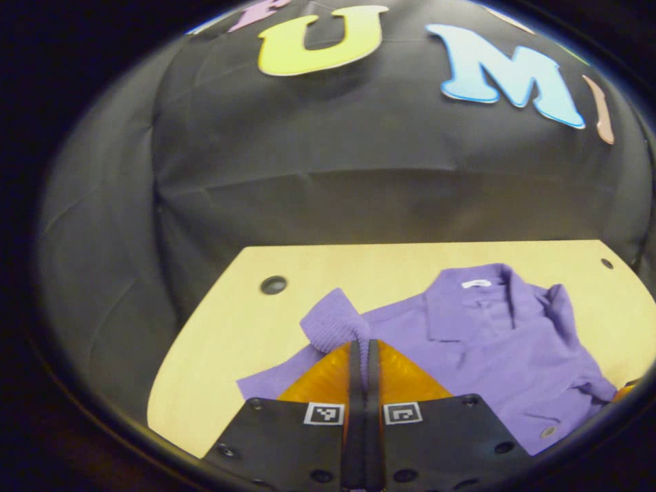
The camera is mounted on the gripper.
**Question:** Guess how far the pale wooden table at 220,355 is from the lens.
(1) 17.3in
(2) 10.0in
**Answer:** 2

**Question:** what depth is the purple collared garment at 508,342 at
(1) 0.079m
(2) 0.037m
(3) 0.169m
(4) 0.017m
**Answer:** 3

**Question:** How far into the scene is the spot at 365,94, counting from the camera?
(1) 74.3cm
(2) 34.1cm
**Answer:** 2

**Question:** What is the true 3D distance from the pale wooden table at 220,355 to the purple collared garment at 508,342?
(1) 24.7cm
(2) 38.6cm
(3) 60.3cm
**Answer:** 2

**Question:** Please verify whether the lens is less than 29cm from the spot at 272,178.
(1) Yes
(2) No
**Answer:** 2

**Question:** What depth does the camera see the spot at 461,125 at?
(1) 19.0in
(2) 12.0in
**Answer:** 2

